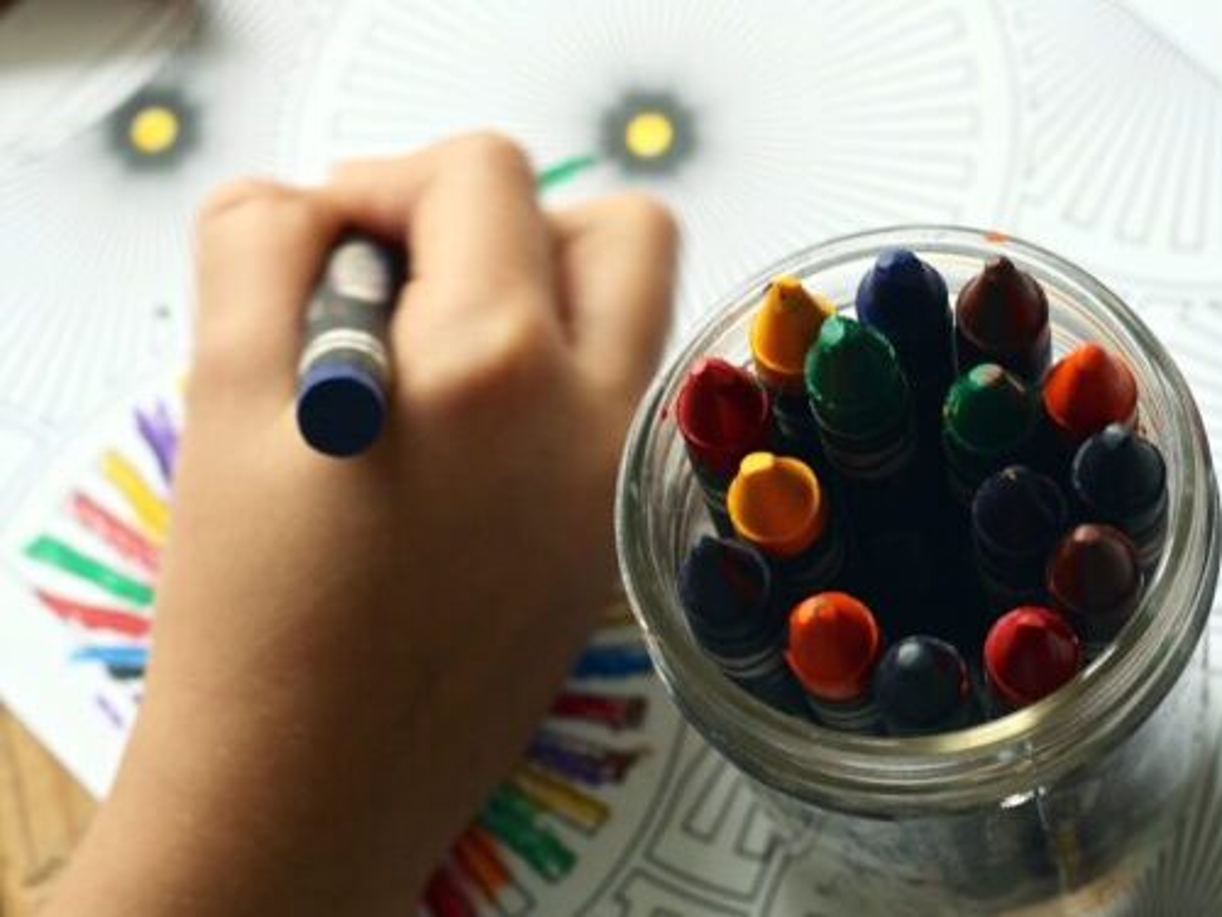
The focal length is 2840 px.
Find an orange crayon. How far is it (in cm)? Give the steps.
Position in the image: (785, 358)
Edges: (783, 277), (793, 453)
Apparent size = sqrt((793 - 783)^2 + (453 - 277)^2) = 176 px
Real size ≈ 2.0 cm
Distance = focal length * real size / apparent size = 2840 * 2.0 / 176 = 32.3 cm
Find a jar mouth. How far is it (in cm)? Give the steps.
Position in the image: (983, 744)
Edges: (636, 607), (1218, 519)
Apparent size = sqrt((1218 - 636)^2 + (607 - 519)^2) = 589 px
Real size ≈ 6.7 cm
Distance = focal length * real size / apparent size = 2840 * 6.7 / 589 = 32.3 cm
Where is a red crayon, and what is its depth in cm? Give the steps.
Position in the image: (722, 426)
Edges: (719, 531), (724, 360)
Apparent size = sqrt((724 - 719)^2 + (531 - 360)^2) = 171 px
Real size ≈ 2.0 cm
Distance = focal length * real size / apparent size = 2840 * 2.0 / 171 = 33.2 cm
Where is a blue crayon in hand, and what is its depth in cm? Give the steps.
Position in the image: (348, 348)
Edges: (331, 456), (365, 235)
Apparent size = sqrt((365 - 331)^2 + (456 - 235)^2) = 224 px
Real size ≈ 3.1 cm
Distance = focal length * real size / apparent size = 2840 * 3.1 / 224 = 39.3 cm
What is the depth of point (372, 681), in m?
0.387
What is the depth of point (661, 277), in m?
0.428
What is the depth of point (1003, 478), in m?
0.315
